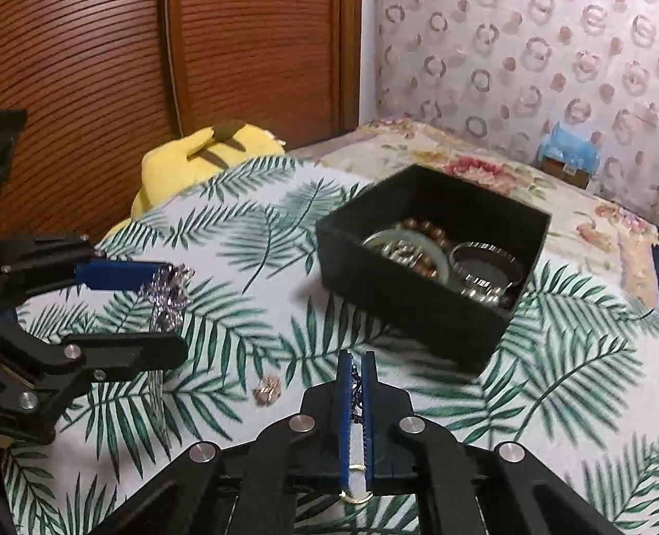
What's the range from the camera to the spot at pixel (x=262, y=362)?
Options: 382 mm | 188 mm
188 mm
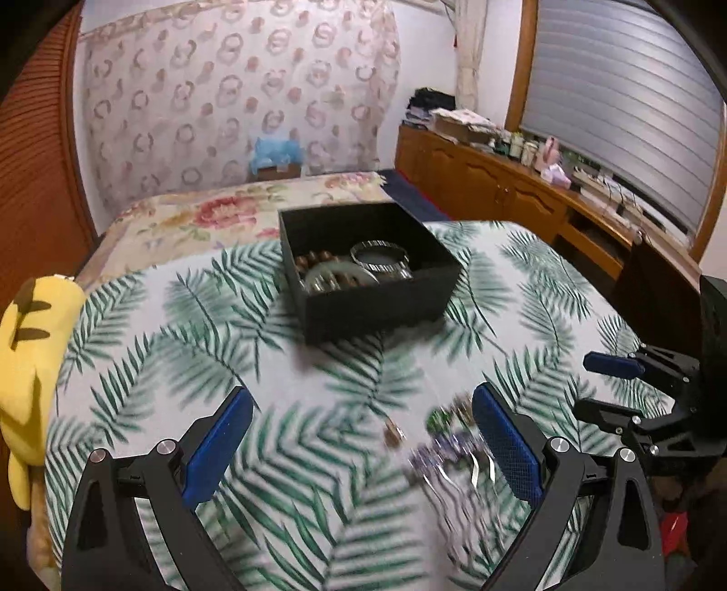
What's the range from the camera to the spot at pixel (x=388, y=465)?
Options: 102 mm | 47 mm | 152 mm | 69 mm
152 mm
